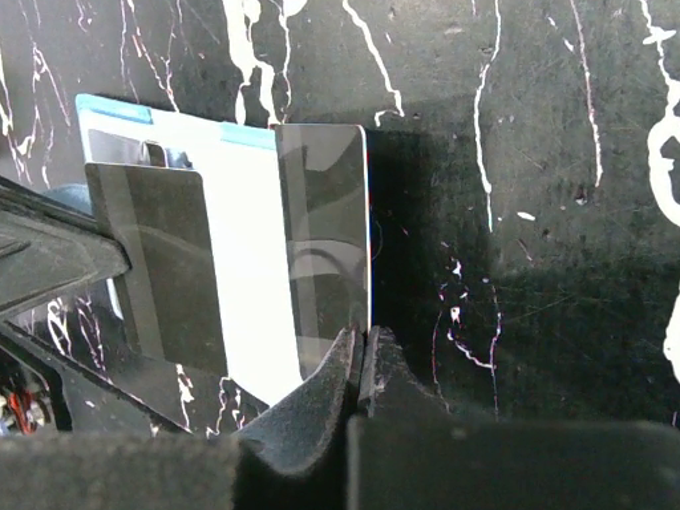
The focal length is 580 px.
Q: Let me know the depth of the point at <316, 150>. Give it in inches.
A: 6.5 in.
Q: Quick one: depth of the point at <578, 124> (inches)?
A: 4.8 in.
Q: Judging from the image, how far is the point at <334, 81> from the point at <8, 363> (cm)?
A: 38.8 cm.
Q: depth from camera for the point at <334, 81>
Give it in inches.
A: 6.5 in.
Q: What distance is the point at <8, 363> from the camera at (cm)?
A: 44.2 cm.
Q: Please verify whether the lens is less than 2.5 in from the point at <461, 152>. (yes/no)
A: No.
